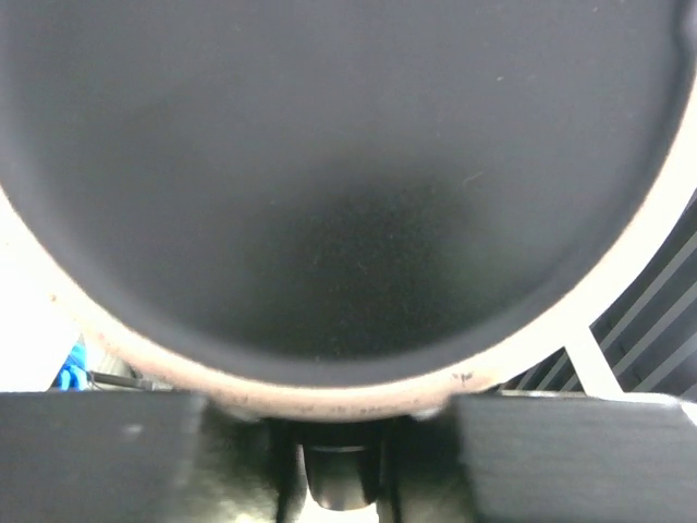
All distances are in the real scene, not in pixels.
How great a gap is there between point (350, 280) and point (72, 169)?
0.053 meters

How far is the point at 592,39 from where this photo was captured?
2.85 inches

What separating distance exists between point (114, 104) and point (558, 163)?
0.079 metres

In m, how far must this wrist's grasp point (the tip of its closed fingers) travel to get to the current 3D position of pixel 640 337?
2.571

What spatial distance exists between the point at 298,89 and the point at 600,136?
0.053m

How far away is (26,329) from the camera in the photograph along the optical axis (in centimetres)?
75.9

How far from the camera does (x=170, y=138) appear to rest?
0.076m

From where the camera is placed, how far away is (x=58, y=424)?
33mm

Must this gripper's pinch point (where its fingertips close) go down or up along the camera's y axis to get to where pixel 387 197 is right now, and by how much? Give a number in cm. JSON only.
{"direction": "up", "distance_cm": 3.0}

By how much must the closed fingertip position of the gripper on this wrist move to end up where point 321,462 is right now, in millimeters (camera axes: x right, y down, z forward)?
(-2, 24, -60)

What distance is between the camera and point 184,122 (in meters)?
0.076

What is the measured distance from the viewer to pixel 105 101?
0.076 m

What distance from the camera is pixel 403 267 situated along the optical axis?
73 mm

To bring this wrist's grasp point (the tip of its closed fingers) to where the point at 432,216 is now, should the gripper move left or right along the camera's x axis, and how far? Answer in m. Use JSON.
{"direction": "right", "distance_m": 0.018}

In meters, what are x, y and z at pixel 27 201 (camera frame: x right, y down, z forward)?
(-0.056, -0.011, 0.073)

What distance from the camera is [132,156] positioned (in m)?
0.076

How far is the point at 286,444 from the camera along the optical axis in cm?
7.7

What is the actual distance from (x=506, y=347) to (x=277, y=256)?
0.042 m

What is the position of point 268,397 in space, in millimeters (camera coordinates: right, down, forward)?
(-13, 22, 70)

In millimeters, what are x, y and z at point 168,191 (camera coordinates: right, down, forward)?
(-32, -13, 76)

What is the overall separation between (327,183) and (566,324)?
0.154ft
